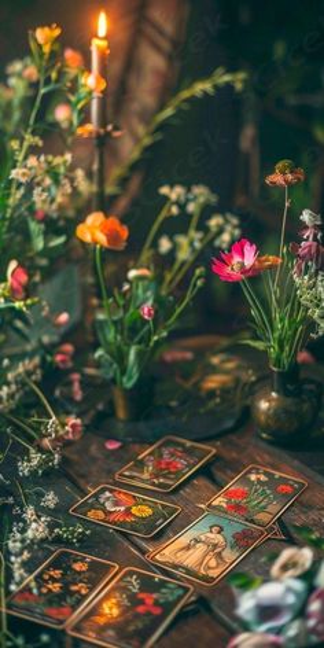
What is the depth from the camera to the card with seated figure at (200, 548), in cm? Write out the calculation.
Edges: (148, 558), (265, 531)
True size parallel to the image plane ≈ 18.9 cm
Apparent size = √((265 - 148)² + (558 - 531)²) = 120 px
Focal length ≈ 960 px
Depth = focal length · true size / apparent size = 960 · 18.9 / 120 = 151.2 cm
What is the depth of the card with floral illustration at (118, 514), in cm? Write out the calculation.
Edges: (70, 512), (180, 509)
True size parallel to the image plane ≈ 18.6 cm
Apparent size = √((180 - 70)² + (512 - 509)²) = 110 px
Depth = focal length · true size / apparent size = 960 · 18.6 / 110 = 162.3 cm
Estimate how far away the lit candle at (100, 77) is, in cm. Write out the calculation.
Edges: (100, 11), (99, 128)
True size parallel to the image plane ≈ 21.8 cm
Apparent size = √((100 - 99)² + (128 - 11)²) = 117 px
Depth = focal length · true size / apparent size = 960 · 21.8 / 117 = 178.9 cm
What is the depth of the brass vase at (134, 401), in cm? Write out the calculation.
Edges: (135, 384), (135, 420)
True size parallel to the image plane ≈ 7.0 cm
Apparent size = 420 - 384 = 36 px
Depth = focal length · true size / apparent size = 960 · 7.0 / 36 = 186.7 cm
